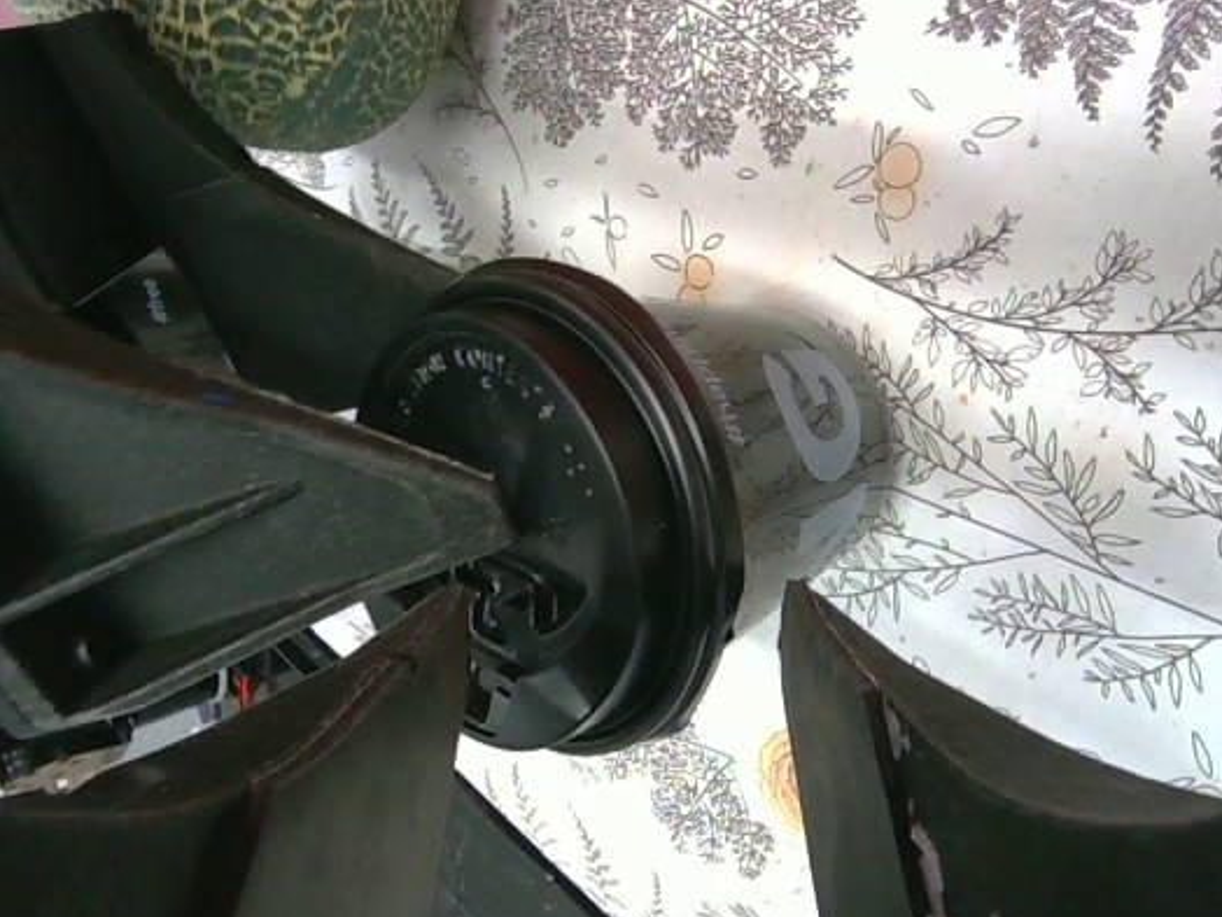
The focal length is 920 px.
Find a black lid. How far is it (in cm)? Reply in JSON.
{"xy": [535, 376], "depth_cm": 14.5}
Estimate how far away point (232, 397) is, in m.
0.14
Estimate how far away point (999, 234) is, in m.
0.19
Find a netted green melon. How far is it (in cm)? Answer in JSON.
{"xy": [302, 26], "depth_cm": 21.7}
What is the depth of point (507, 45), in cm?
27.3
